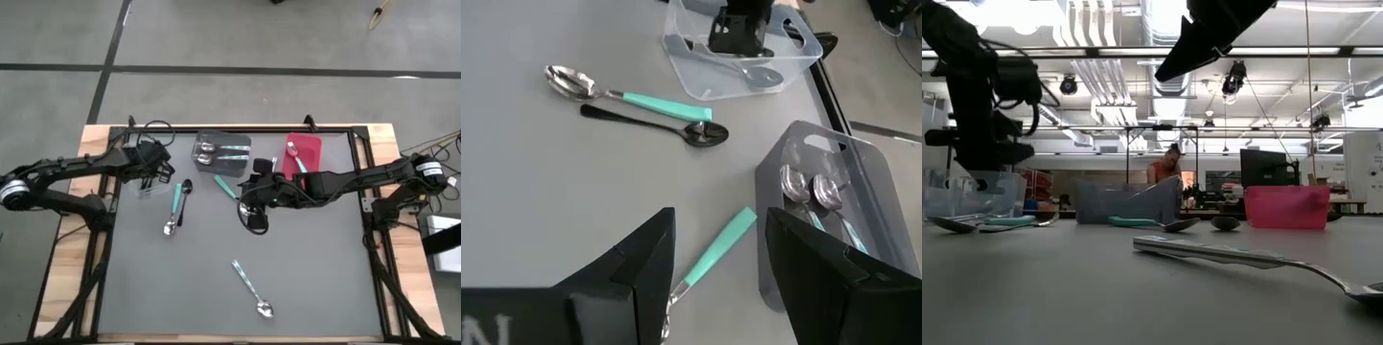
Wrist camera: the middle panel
### Within 0.05 metres, is the end effector aimed at the teal-handled spoon @ [718, 245]?
No

### Let me know the depth of the teal-handled spoon @ [718, 245].
0.311 metres

